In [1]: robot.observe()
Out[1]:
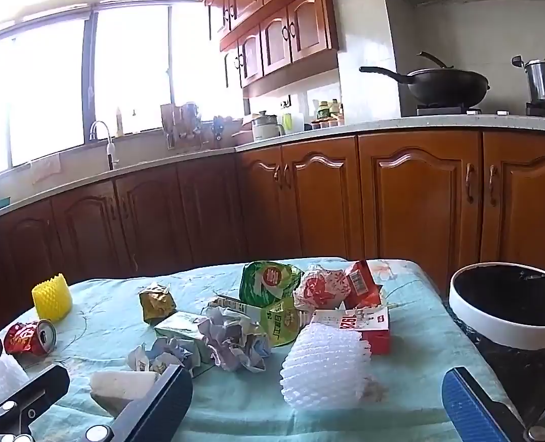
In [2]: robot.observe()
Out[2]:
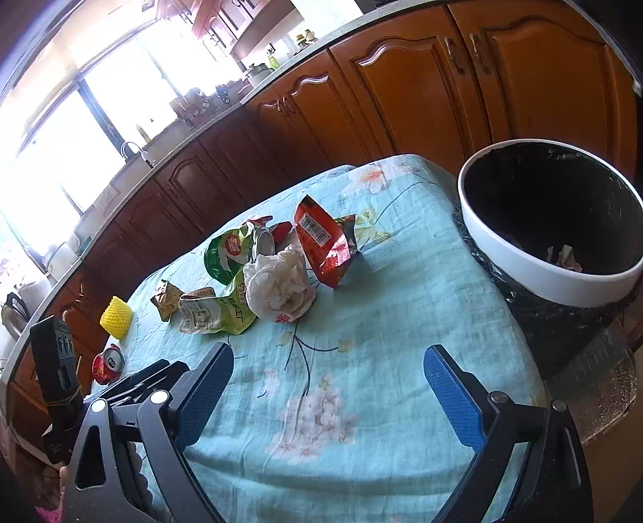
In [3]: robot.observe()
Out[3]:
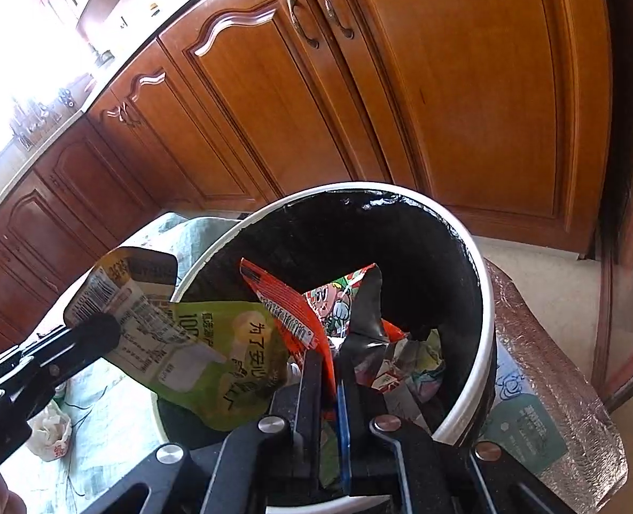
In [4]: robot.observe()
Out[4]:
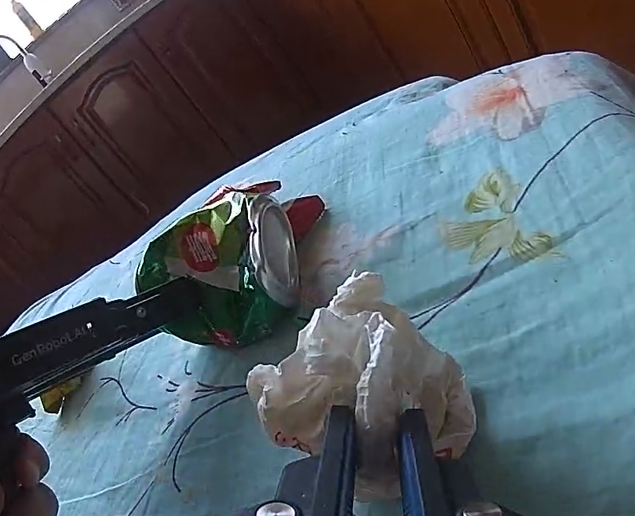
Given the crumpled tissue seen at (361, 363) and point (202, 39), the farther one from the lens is point (202, 39).
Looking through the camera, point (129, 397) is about 0.28 metres away.
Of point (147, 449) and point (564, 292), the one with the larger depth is point (147, 449).
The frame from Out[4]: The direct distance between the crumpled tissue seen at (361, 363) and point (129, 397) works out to 0.21 metres.
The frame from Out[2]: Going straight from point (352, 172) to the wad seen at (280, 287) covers 0.24 metres.
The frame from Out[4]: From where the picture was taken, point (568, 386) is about 0.13 metres away.
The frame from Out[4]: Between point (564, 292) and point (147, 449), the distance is 0.22 metres.
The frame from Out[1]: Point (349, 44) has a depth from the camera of 1.33 metres.
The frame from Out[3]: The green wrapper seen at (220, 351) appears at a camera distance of 0.16 metres.
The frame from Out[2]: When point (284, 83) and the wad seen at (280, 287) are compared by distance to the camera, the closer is the wad seen at (280, 287).
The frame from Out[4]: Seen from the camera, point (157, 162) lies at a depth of 1.49 metres.
